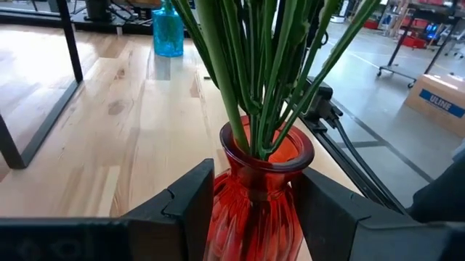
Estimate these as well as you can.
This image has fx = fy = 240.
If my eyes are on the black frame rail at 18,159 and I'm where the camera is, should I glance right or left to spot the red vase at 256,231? right
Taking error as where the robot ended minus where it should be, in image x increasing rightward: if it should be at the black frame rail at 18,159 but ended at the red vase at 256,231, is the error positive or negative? positive
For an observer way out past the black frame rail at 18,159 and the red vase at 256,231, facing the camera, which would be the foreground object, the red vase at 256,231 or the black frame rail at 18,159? the black frame rail
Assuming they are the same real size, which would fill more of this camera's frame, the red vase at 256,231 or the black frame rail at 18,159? the red vase
